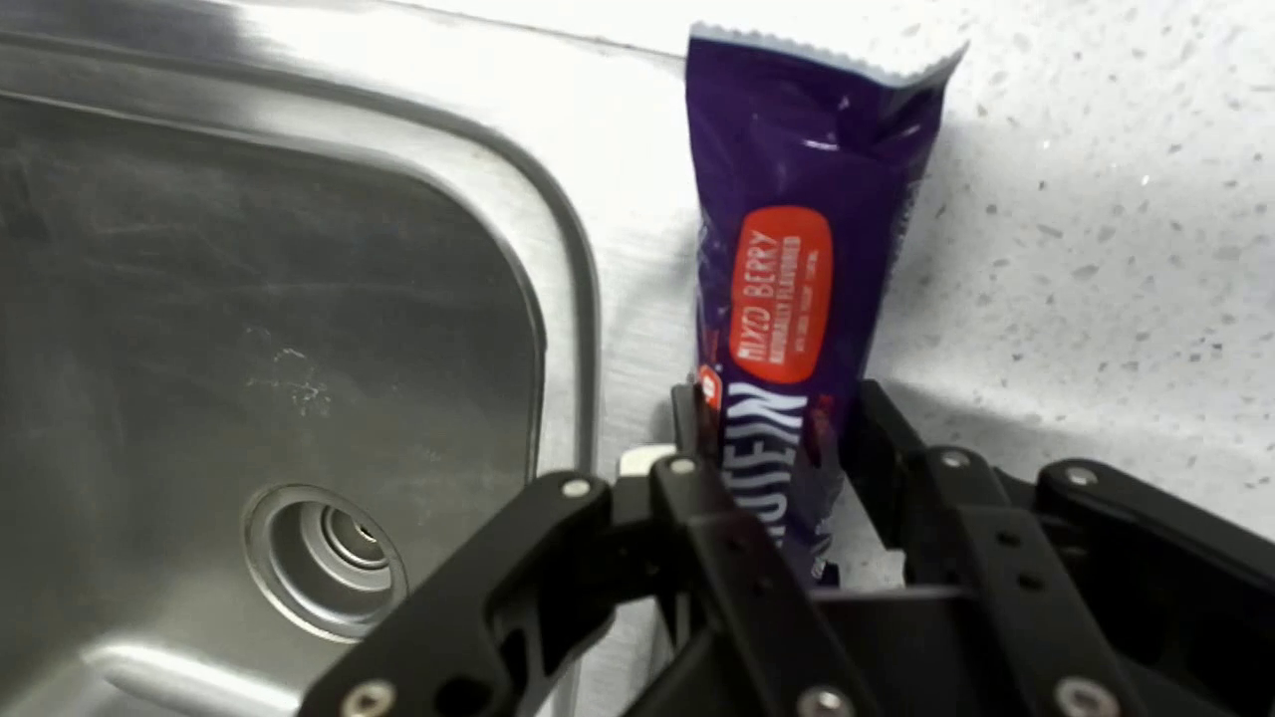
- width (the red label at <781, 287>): 1.8 cm.
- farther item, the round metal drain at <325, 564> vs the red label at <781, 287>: The round metal drain.
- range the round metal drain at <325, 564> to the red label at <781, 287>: 43.4 cm.
